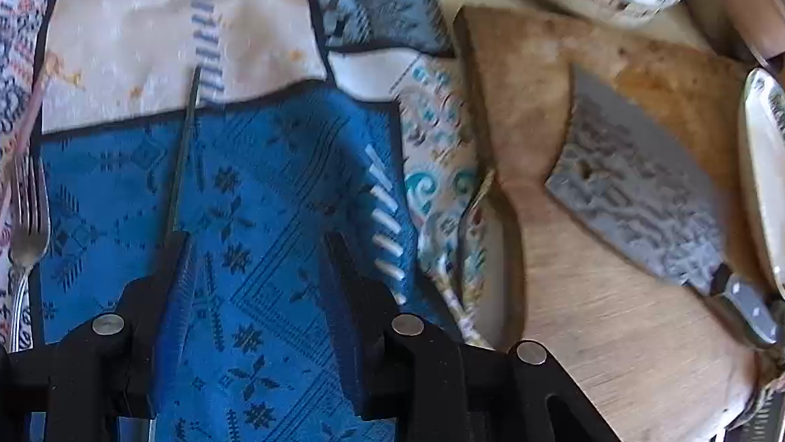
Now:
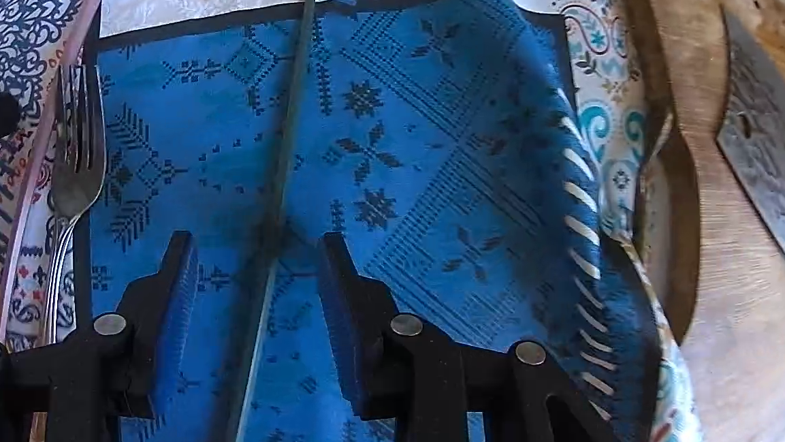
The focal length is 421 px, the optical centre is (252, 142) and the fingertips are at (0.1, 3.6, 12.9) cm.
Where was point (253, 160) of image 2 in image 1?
[151, 225]
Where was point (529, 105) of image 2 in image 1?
[348, 179]
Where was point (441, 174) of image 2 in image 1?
[285, 231]
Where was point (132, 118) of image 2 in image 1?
[67, 195]
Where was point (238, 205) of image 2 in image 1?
[141, 257]
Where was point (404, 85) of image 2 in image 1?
[258, 167]
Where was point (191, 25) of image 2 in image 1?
[107, 125]
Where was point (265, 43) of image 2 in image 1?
[159, 139]
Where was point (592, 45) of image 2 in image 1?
[423, 120]
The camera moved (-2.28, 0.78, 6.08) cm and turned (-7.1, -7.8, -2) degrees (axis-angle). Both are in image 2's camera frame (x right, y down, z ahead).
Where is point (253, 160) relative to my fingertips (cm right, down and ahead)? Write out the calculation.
Same point in image 1: (151, 225)
Lens distortion: too large to triangulate
Depth ≈ 14.2 cm
Right of the camera = (x - centre x) × depth / focal length = (253 - 252) × 14.2 / 421 = 0.0 cm
Down from the camera = (y - centre y) × depth / focal length = (160 - 142) × 14.2 / 421 = 0.6 cm
From the fingertips = (right, down, depth) - fingertips = (0.0, 0.6, 14.2) - (0.1, 3.6, 12.9) = (-0.1, -3.0, 1.3) cm
Between the fingers? no
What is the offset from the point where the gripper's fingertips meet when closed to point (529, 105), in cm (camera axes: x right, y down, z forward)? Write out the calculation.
Same point in image 1: (348, 179)
Lens distortion: too large to triangulate
Depth ≈ 11.4 cm
Right of the camera ≈ 8.9 cm
Down from the camera ≈ -1.2 cm
From the fingertips = (right, down, depth) - fingertips = (8.9, -1.2, 11.4) - (0.1, 3.6, 12.9) = (8.8, -4.8, -1.5) cm
Between the fingers? no
